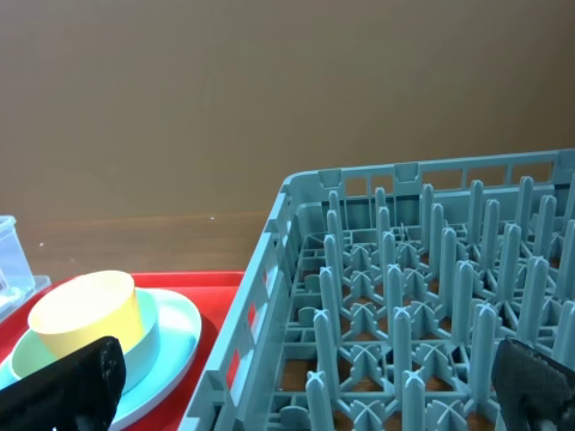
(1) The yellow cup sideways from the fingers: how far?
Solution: 0.166 m left.
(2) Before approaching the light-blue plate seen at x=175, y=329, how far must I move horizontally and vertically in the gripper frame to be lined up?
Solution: 0.129 m left / 0.183 m down.
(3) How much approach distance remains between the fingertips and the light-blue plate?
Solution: 0.218 m.
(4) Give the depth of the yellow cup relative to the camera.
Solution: 0.285 m.
